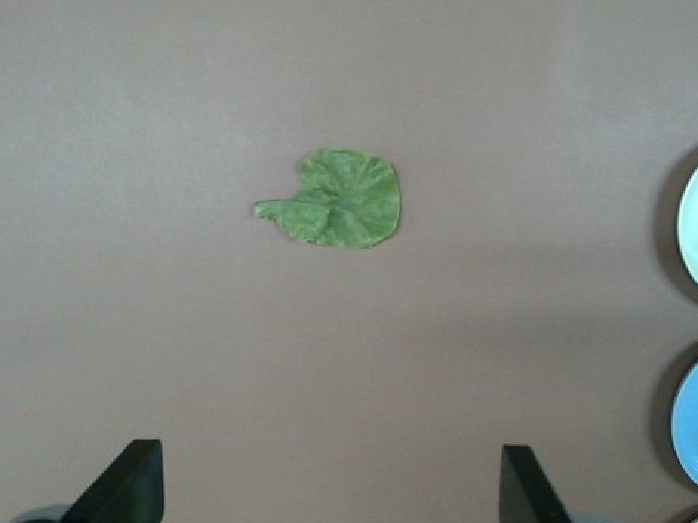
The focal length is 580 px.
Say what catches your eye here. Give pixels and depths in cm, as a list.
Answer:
- lettuce [347,202]: 59.8 cm

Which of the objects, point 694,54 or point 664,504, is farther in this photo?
point 664,504

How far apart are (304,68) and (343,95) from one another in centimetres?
4.8

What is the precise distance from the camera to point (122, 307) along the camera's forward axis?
61.4cm

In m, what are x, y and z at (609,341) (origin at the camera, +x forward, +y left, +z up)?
(0.618, -0.286, -0.088)

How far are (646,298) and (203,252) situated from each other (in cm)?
48.0

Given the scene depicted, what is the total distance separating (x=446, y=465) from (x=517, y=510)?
53.1 centimetres

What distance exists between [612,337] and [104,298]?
1.798 feet

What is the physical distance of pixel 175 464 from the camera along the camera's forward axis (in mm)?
629

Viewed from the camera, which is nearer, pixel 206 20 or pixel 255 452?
pixel 206 20

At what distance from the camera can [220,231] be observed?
0.606 meters

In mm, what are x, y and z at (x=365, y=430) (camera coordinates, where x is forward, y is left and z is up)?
(626, -18, -183)

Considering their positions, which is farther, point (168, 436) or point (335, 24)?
point (168, 436)

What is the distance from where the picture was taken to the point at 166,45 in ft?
1.927

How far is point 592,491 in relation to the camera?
0.633 meters

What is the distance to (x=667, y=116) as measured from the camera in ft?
1.952

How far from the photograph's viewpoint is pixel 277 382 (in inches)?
24.46

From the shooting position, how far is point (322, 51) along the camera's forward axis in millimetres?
588
